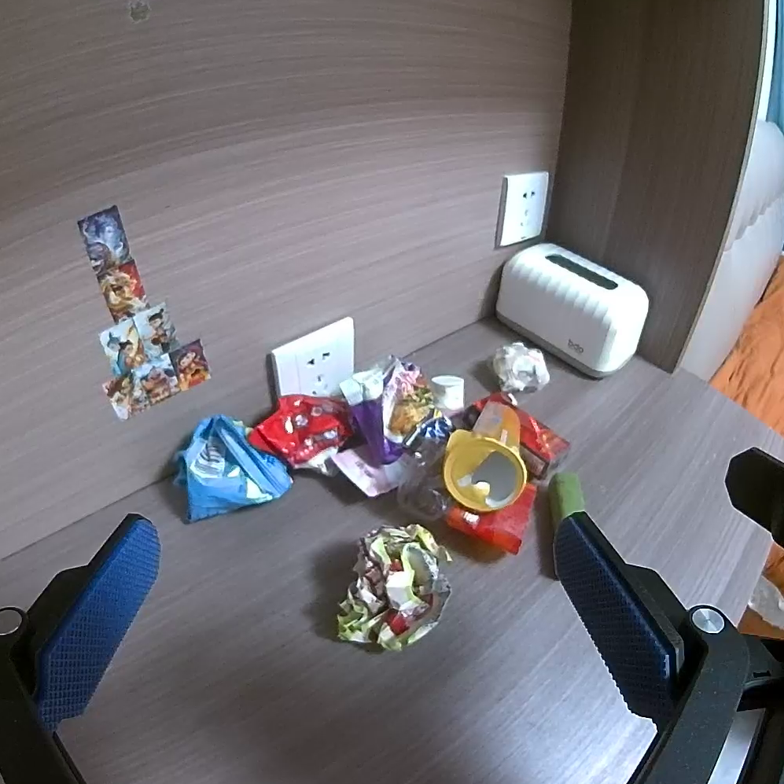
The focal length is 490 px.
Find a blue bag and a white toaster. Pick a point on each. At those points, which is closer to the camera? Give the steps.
Blue bag: at (222, 472), depth ≈ 35.3 cm
White toaster: at (563, 301), depth ≈ 48.8 cm
Comparison: 35.3 < 48.8
Closer: blue bag
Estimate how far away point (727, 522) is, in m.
0.342
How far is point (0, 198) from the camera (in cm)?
21.7
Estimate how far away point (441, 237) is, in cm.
46.9
